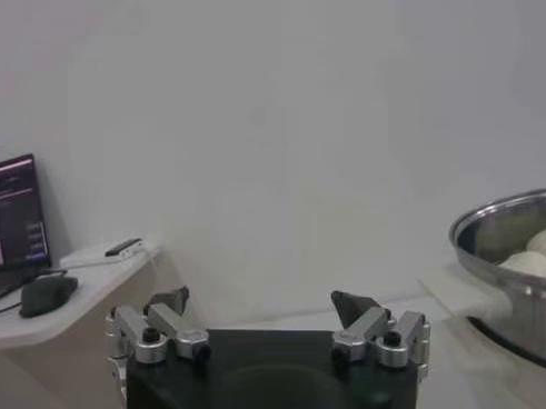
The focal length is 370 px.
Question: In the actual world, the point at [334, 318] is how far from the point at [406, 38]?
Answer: About 515 mm

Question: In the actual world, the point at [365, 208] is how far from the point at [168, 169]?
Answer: About 398 mm

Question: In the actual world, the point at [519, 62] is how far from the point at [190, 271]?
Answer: About 699 mm

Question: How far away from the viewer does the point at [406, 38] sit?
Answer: About 640 mm

